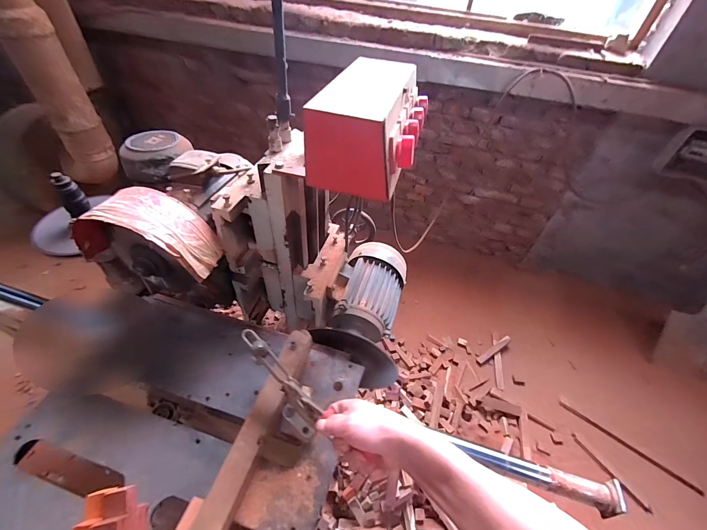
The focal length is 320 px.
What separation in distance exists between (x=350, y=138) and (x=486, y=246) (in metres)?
1.676

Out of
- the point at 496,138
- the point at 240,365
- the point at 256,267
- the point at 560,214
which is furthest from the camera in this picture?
the point at 560,214

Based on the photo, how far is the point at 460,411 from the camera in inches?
50.76

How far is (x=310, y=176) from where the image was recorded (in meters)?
0.532

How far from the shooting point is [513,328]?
1.603 metres

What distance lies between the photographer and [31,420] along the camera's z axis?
1.713 ft

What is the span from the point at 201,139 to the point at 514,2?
200.6 centimetres

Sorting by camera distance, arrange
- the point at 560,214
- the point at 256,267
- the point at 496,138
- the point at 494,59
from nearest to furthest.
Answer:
the point at 256,267 < the point at 494,59 < the point at 496,138 < the point at 560,214

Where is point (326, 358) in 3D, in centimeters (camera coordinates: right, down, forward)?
(-5.4, 18.7, 63.2)

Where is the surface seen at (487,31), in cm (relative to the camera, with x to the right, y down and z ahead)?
(55.9, -97.1, 132.2)

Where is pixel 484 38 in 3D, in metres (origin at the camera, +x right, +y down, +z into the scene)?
(0.541, -0.939, 1.317)

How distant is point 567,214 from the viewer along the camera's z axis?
1660mm

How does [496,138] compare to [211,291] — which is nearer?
[211,291]

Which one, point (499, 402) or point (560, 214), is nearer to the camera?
point (499, 402)

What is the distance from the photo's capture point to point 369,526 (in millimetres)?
1048

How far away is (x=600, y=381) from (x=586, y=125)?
3.918 feet

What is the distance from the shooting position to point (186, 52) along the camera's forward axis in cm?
173.2

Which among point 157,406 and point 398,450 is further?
point 157,406

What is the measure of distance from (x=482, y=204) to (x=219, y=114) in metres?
1.683

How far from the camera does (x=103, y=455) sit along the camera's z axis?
1.673 ft

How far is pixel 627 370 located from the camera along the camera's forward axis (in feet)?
5.140

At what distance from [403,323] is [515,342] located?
55.1 cm

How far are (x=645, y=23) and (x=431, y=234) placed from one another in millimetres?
1249
